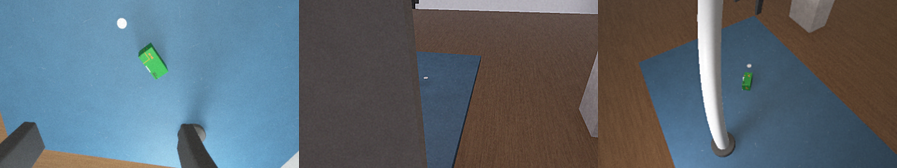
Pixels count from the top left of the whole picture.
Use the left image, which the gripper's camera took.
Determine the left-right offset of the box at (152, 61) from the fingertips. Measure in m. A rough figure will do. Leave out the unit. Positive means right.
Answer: 0.05
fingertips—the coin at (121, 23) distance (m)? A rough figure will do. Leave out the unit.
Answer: 0.34
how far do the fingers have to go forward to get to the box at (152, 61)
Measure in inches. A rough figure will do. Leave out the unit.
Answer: 12
